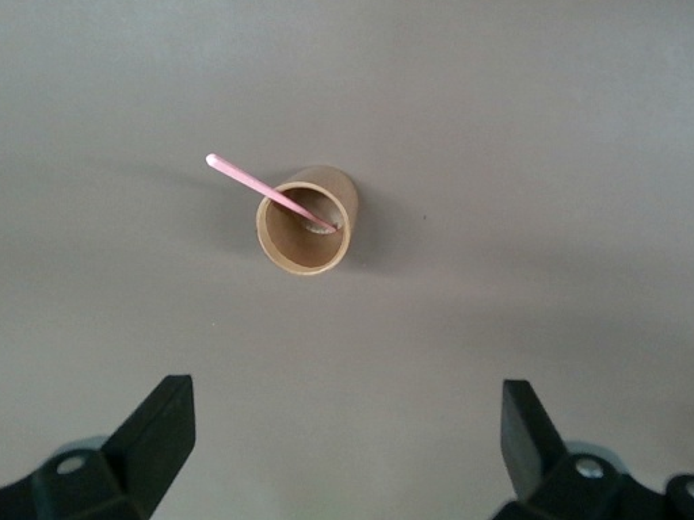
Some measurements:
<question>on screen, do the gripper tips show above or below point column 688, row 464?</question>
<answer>Above</answer>
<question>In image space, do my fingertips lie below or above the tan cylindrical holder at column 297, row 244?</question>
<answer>Below</answer>
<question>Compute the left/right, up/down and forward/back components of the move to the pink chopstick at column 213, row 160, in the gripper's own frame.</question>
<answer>104 mm left; 64 mm up; 199 mm forward</answer>
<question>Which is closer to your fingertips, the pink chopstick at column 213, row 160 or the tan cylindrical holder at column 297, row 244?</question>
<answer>The pink chopstick</answer>
